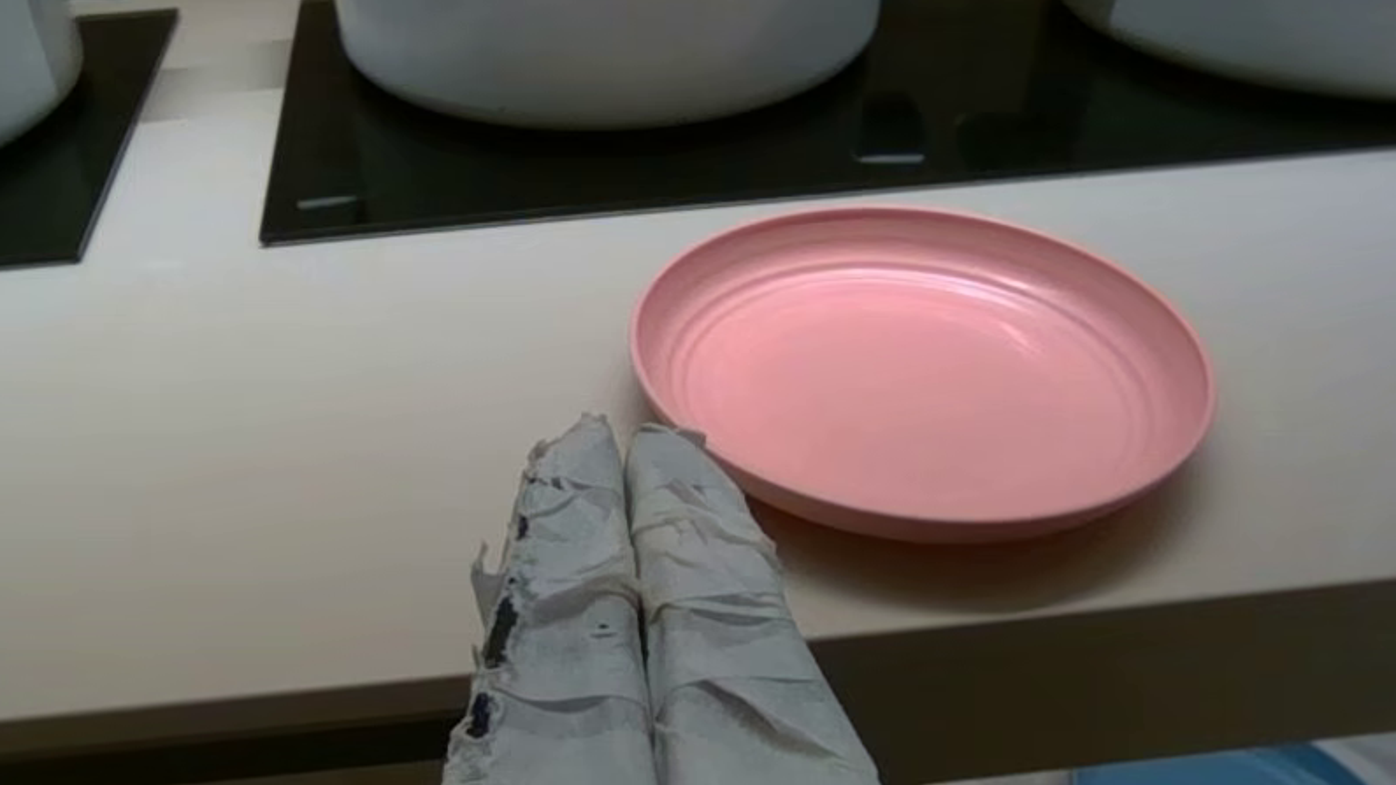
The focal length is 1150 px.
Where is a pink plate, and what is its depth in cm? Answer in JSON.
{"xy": [935, 376], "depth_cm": 41.6}
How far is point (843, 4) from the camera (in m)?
0.57
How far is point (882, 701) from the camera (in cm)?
35.3
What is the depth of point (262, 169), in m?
0.59
